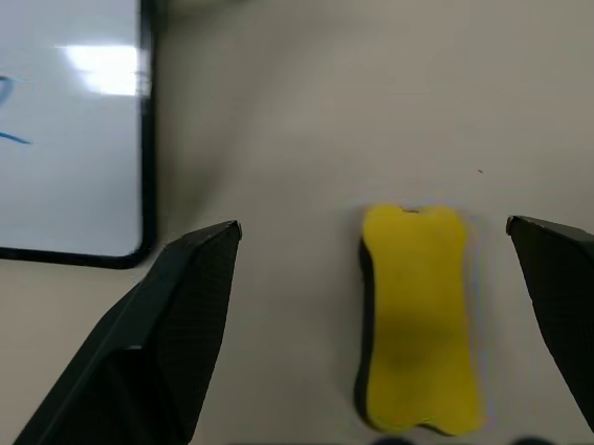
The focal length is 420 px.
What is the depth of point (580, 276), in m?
0.074
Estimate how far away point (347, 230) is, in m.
0.157
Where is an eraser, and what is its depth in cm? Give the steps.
Position in the image: (418, 316)
Endpoints: (418, 426), (422, 207)
Apparent size = √((422 - 418)² + (426 - 207)²) = 219 px
Physical size ≈ 7.5 cm
Distance from the camera = focal length · physical size / apparent size = 420 · 7.5 / 219 = 14.4 cm
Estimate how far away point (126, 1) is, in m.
0.129
